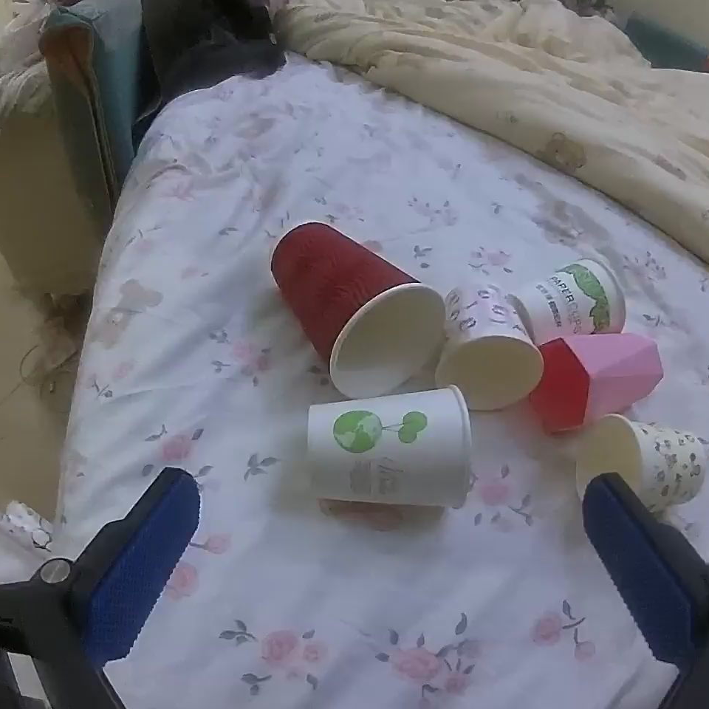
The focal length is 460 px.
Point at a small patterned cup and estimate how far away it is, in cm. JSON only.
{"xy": [487, 351], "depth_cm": 27.8}
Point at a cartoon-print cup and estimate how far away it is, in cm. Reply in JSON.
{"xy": [646, 461], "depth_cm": 22.5}
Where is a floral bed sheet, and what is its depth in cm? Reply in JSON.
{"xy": [314, 646], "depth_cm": 19.1}
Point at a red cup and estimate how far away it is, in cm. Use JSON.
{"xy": [343, 306], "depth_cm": 26.2}
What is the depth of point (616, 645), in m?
0.20
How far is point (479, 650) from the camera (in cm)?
20.3
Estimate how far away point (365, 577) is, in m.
0.23
